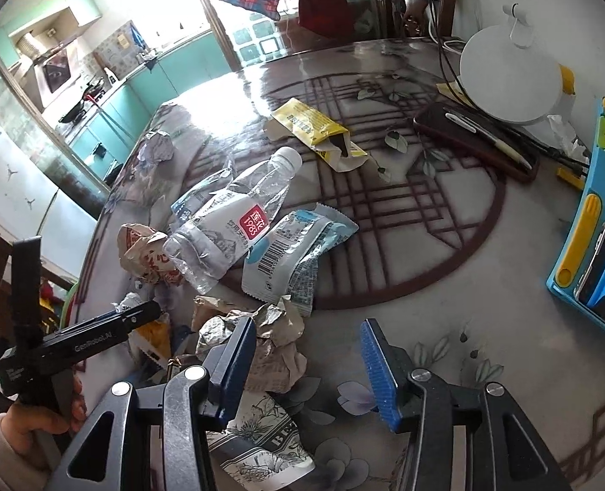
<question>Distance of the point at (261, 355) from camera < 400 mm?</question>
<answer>Yes.</answer>
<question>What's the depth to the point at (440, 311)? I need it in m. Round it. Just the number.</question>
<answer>0.18</answer>
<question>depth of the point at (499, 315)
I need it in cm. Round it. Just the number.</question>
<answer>16</answer>
